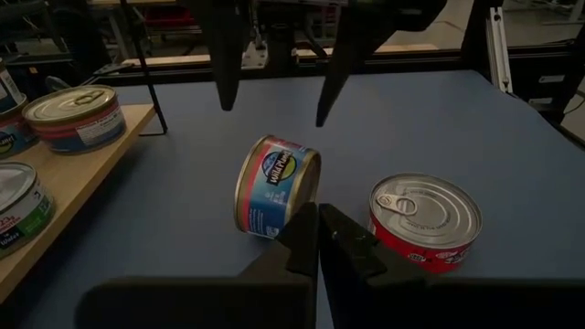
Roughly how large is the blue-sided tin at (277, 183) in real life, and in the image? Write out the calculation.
Real size ≈ 7.5 cm
Edges: (260, 234), (291, 143)
Apparent size = √((291 - 260)² + (234 - 143)²) = 96 px
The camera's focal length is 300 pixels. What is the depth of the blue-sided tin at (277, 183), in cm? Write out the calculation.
Depth = focal length × real size / apparent size = 300 × 7.5 / 96 = 23.4 cm
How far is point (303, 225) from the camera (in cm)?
8.5
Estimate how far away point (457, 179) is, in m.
0.315
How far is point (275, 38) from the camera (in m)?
0.546
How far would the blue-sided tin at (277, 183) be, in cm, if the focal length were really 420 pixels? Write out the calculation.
Depth = focal length × real size / apparent size = 420 × 7.5 / 96 = 32.8 cm
